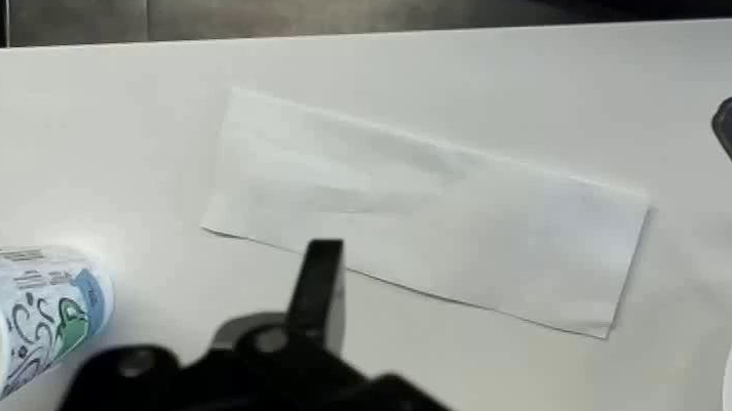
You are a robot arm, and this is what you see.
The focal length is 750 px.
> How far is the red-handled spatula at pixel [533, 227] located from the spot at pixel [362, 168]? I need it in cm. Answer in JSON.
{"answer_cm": null}
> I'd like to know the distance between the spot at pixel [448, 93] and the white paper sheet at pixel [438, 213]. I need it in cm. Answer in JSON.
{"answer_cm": 6.4}
